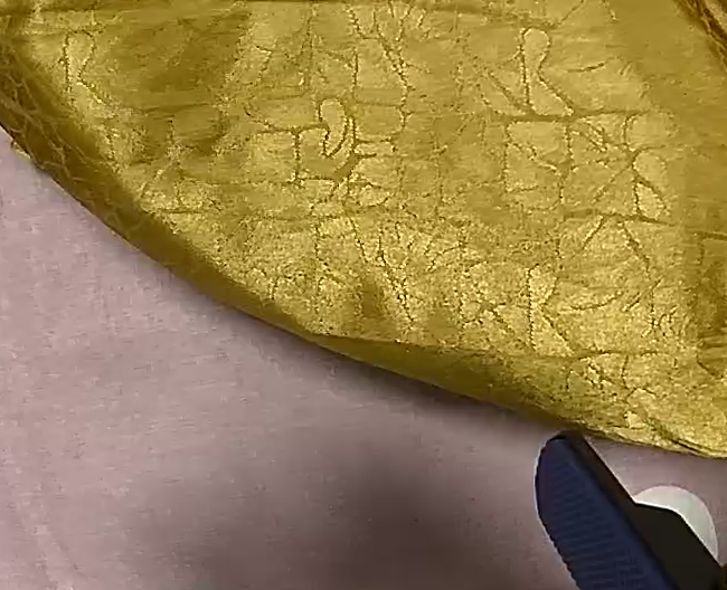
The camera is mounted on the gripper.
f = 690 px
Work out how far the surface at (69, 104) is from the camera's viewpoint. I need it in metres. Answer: 0.180
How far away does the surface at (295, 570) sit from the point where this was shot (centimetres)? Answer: 28.3
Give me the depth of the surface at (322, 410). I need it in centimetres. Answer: 27.9
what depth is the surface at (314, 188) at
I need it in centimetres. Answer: 19.8
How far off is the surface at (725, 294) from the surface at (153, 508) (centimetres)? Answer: 24.1
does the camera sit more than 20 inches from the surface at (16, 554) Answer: No.
